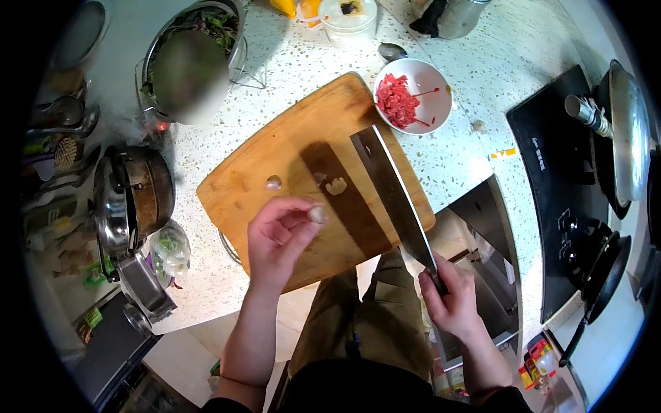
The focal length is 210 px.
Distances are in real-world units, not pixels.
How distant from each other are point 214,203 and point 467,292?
0.46 metres

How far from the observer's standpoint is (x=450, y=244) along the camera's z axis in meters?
1.17

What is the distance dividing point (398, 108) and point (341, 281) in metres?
0.66

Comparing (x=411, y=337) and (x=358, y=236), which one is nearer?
(x=358, y=236)

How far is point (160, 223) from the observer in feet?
1.25

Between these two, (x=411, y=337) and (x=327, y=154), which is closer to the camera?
(x=327, y=154)

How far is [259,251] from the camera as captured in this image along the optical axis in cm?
22.9

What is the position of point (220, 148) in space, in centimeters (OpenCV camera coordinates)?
(-24.6, -10.3, 36.8)

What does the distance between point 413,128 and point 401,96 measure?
0.174ft

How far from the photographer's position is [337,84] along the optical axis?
301 millimetres

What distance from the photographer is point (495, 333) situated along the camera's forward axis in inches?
23.46

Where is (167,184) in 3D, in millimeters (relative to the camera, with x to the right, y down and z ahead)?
(-418, -35, 380)

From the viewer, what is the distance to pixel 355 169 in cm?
33.4

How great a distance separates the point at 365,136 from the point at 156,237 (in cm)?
54.5

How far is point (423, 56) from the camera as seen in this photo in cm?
28.5

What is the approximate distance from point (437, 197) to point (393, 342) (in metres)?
0.37

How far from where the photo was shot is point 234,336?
9.53 inches

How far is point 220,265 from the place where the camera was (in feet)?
1.45

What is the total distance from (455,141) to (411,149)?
0.272ft

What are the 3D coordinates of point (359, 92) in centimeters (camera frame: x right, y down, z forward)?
(2.7, -16.6, 30.0)
